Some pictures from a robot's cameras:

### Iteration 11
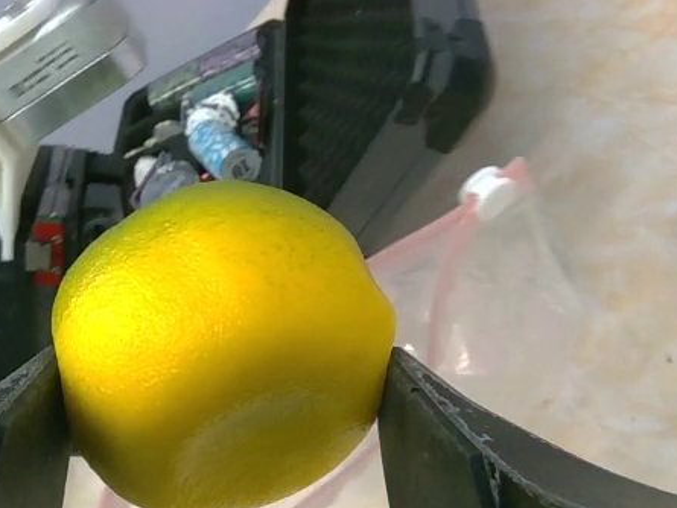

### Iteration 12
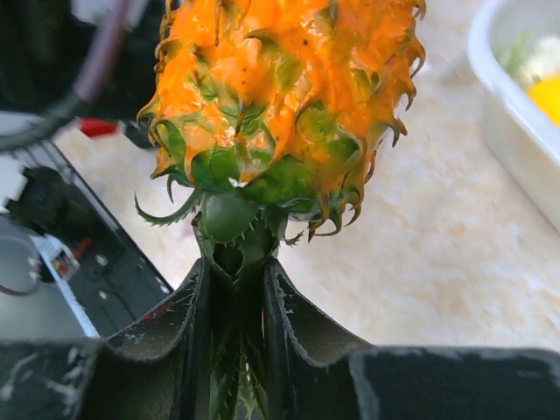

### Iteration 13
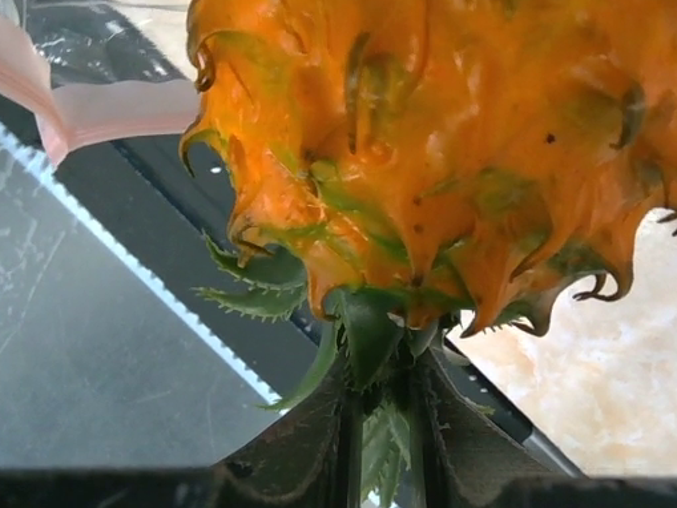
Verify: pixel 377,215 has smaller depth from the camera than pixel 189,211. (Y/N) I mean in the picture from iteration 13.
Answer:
Y
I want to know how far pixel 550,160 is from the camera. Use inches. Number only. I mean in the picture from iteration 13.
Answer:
3.2
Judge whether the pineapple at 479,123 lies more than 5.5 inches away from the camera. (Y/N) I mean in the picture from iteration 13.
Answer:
N
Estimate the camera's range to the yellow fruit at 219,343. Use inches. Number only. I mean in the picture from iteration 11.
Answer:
4.5
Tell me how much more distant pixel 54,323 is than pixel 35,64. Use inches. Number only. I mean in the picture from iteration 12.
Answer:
14.3
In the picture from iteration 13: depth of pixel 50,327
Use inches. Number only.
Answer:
17.9
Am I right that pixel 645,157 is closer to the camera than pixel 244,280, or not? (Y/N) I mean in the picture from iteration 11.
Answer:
N
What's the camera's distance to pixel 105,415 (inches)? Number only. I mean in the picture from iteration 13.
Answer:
18.5
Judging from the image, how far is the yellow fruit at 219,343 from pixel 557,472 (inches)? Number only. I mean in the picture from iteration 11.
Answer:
2.3
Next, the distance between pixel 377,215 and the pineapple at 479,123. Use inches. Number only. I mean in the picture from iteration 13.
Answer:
0.8
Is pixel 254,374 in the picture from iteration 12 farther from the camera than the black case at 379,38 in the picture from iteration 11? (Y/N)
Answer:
N
